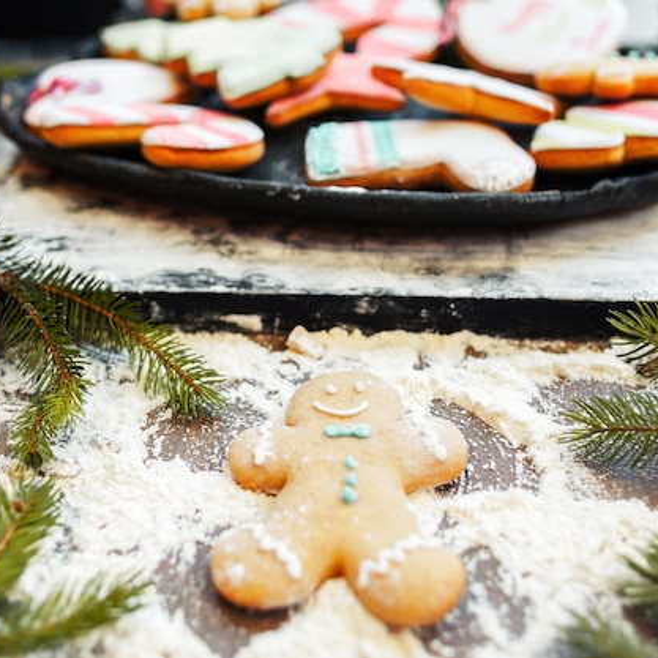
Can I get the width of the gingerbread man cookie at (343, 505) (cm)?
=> around 8.1 cm
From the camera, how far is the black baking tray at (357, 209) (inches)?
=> around 20.5 in
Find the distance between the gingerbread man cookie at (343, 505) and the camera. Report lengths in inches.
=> around 16.7 in
